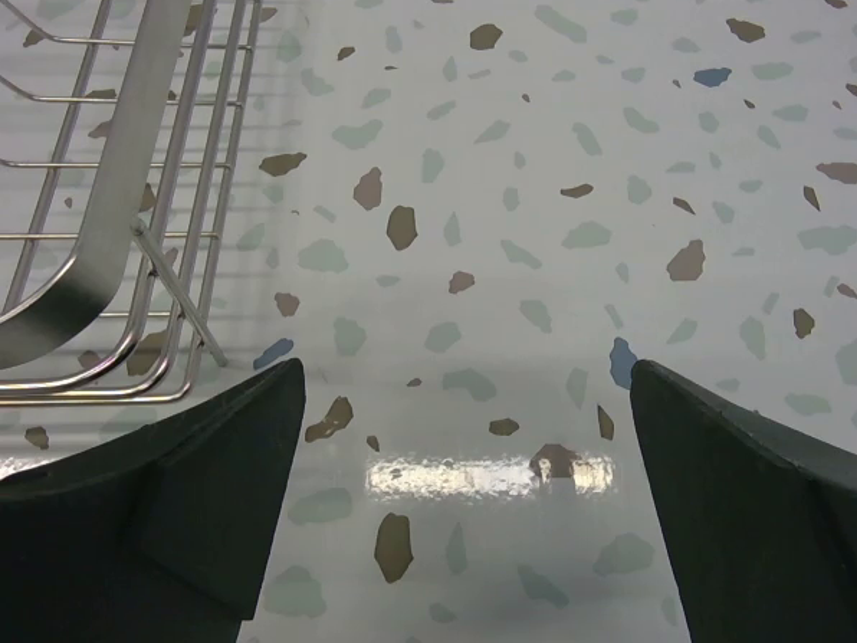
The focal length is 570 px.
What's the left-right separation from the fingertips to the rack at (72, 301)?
left 69mm
